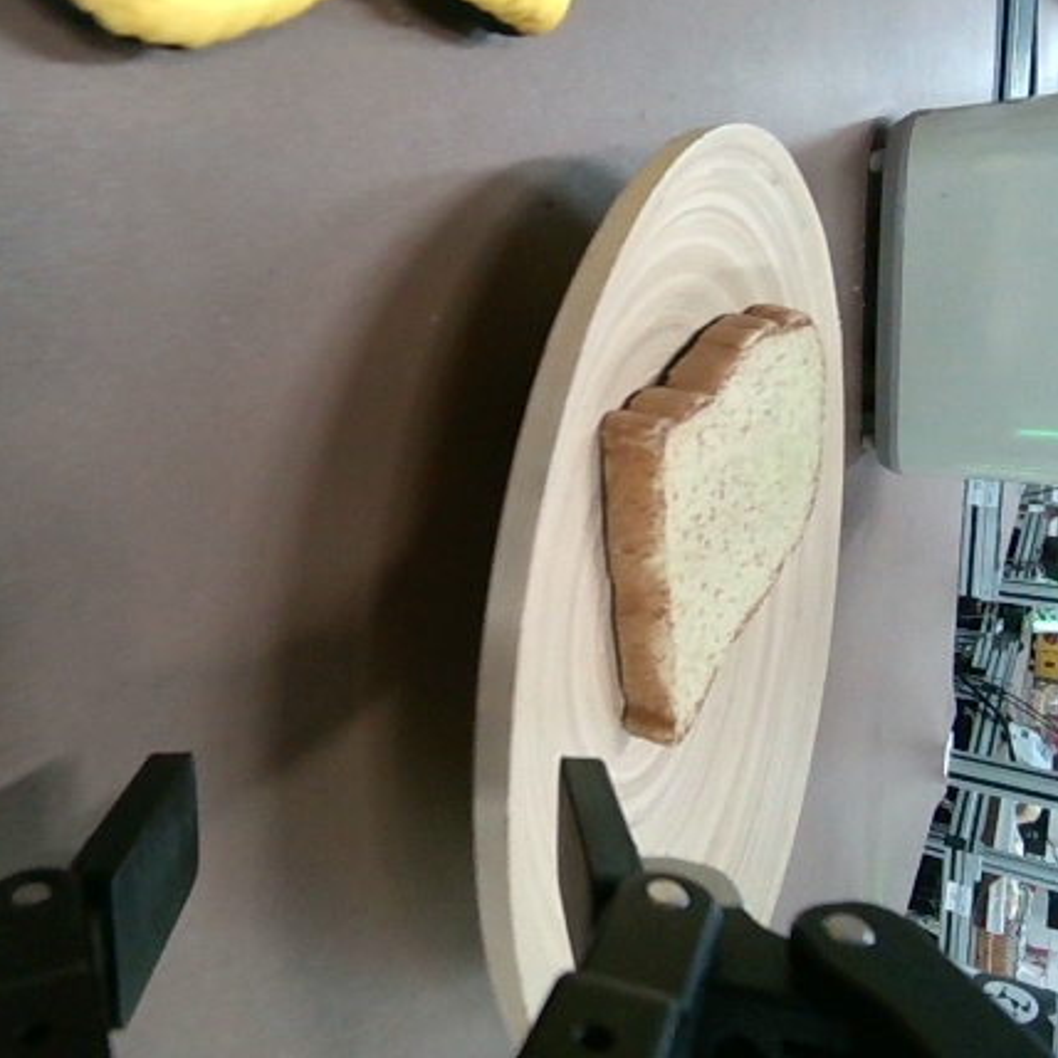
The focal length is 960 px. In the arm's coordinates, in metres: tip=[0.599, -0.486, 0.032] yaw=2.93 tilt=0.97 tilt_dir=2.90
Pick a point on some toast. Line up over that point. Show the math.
Toast: at (713, 515)
Spot straight below the gripper: (230, 788)
Gap right in the image ~ 0.150 m
Gap up in the image ~ 0.035 m
Image right, in the arm's axes = (cos(yaw), sin(yaw)) = (cos(2.93), sin(2.93)) = (-0.978, 0.210)
Image up, in the arm's axes = (-sin(yaw), cos(yaw)) = (-0.210, -0.978)
Move = gap right * image right + gap up * image up = 0.150 * (-0.978, 0.210) + 0.035 * (-0.210, -0.978) = (-0.154, -0.003) m
New position = tip + move = (0.599, -0.486) + (-0.154, -0.003) = (0.445, -0.489) m
Length of the move = sqrt((-0.154)**2 + (-0.003)**2) = 0.154 m
Already lined up (within 0.02 m)? 0.154 >= 0.02, so no
